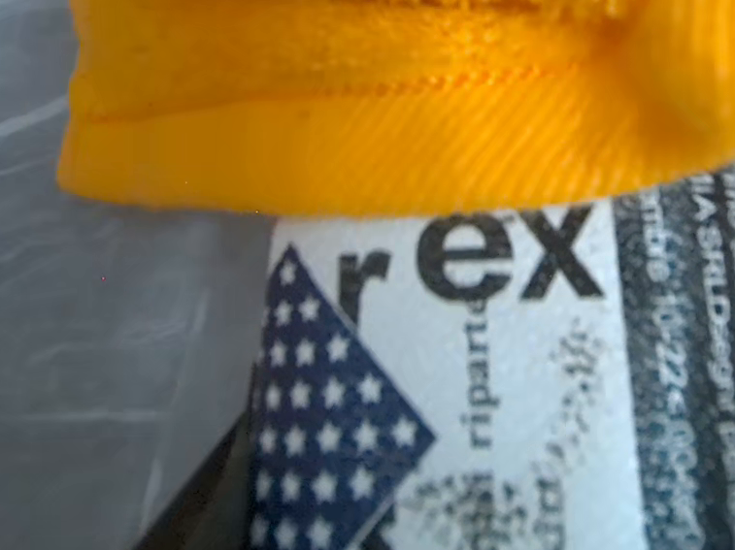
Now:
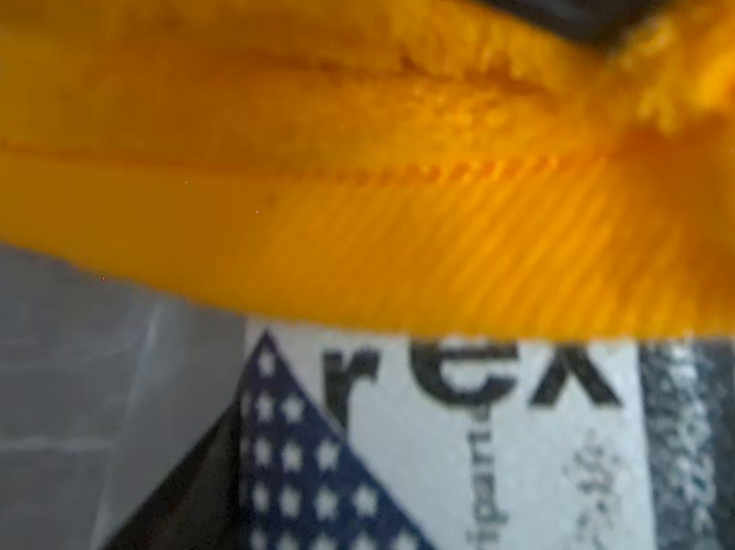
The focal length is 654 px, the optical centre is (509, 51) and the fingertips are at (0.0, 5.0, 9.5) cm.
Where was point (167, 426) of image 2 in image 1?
[214, 401]
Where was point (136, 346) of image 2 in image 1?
[186, 328]
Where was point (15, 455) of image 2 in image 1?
[79, 425]
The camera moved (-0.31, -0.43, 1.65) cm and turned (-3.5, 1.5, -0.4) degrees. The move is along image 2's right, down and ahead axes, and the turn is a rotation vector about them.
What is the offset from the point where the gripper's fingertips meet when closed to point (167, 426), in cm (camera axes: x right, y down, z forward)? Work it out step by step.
Same point in image 1: (214, 401)
Lens distortion: small
With the camera's turn undone = (214, 401) rotated by (3.5, -1.5, 0.4) degrees = (200, 353)
Disparity in y = 353 − 426 = -73 px
Pixels from centre = 353 − 51 = 302 px
Depth = (focal length × move down − pixels from centre × move ahead) / disparity = (654 × (-0.43) − 302 × 1.65) / (-73) = (-281.22 − 498.3) / (-73) = -779.52 / (-73) = 10.7 cm
Right of the camera ≈ -5.6 cm
Down from the camera ≈ 5.8 cm
Offset = (right, down, depth) − fingertips = (-5.6, 5.8, 10.7) − (0.0, 5.0, 9.5) = (-5.6, 0.8, 1.2) cm
Between the fingers? no
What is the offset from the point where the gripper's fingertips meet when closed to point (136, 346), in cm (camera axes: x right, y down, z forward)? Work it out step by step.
Same point in image 1: (186, 328)
Lens distortion: small
With the camera's turn undone = (186, 328) rotated by (3.5, -1.5, 0.4) degrees = (171, 283)
Disparity in y = 283 − 346 = -63 px
Pixels from centre = 283 − 51 = 232 px
Depth = (focal length × move down − pixels from centre × move ahead) / disparity = (654 × (-0.43) − 232 × 1.65) / (-63) = (-281.22 − 382.8) / (-63) = -664.02 / (-63) = 10.5 cm
Right of the camera ≈ -6.0 cm
Down from the camera ≈ 4.4 cm
Offset = (right, down, depth) − fingertips = (-6.0, 4.4, 10.5) − (0.0, 5.0, 9.5) = (-6.0, -0.6, 1.0) cm
Between the fingers? no
